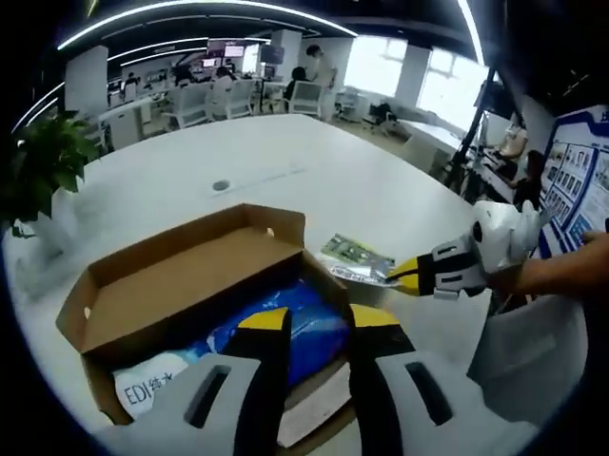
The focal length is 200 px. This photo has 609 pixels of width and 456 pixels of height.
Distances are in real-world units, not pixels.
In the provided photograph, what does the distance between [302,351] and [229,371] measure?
12.7cm

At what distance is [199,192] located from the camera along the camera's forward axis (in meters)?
0.39

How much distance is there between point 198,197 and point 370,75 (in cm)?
564.2

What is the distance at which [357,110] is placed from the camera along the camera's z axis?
4.17m

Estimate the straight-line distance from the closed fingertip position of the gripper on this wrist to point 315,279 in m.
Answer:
0.08

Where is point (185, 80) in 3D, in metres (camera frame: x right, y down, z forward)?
(-1.541, -1.701, 1.617)

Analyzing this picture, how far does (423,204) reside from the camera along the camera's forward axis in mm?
511

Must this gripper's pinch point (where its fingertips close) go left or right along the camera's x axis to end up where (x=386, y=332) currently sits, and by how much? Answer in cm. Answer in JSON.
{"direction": "right", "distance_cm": 3.5}

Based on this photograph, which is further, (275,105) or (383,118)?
(383,118)

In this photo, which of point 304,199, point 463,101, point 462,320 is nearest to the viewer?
point 462,320

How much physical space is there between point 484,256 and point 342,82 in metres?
6.16

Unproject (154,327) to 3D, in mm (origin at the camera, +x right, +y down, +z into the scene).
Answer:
(-137, 93, 116)

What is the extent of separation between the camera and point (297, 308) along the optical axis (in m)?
0.19

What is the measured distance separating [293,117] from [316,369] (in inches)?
43.33

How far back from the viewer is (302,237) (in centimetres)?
21.4

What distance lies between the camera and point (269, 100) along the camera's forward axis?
3643 millimetres

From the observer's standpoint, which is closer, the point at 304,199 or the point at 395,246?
the point at 395,246

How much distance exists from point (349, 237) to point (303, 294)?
0.18 meters

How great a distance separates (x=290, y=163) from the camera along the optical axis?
1.796ft

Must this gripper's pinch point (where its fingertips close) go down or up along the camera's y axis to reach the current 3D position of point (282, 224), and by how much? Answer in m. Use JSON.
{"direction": "up", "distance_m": 0.046}

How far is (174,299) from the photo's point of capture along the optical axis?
0.488ft

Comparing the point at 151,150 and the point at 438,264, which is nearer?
the point at 438,264

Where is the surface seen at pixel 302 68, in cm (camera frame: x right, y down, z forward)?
(-16.6, -238.1, 250.1)

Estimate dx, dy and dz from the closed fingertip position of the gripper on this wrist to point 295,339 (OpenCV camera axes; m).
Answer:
(-0.013, 0.056, 0.034)

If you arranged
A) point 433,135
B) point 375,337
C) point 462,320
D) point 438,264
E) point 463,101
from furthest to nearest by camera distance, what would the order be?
point 463,101
point 433,135
point 462,320
point 438,264
point 375,337

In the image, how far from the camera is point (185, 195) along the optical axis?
14.89 inches

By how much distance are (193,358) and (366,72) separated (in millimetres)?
5963
